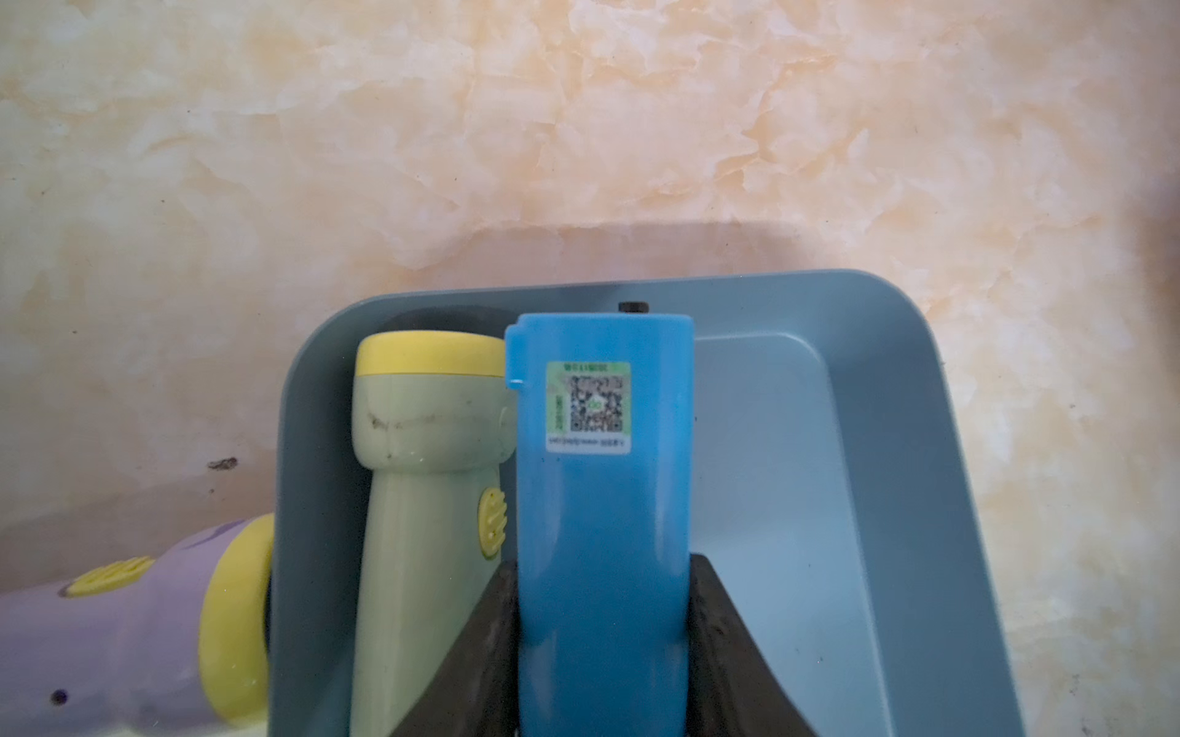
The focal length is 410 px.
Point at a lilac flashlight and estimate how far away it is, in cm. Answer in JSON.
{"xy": [128, 637], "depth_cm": 8.9}
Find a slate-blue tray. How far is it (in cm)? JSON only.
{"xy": [895, 510], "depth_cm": 13.9}
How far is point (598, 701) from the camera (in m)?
0.066
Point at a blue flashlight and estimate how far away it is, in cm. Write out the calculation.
Pixel: (603, 510)
Edge pixels: (516, 525), (690, 525)
Size in pixels = 690 - 516 = 174 px
Actual size ≈ 3.0 cm
Distance from the camera = focal length × actual size / size in pixels = 410 × 3.0 / 174 = 7.1 cm
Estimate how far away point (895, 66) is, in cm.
18.5
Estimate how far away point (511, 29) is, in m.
0.167
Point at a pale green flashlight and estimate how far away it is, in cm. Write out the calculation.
Pixel: (421, 542)
Edge pixels: (365, 533), (504, 534)
Size in pixels = √((504 - 365)² + (534 - 533)²) = 139 px
Actual size ≈ 3.3 cm
Distance from the camera = focal length × actual size / size in pixels = 410 × 3.3 / 139 = 9.7 cm
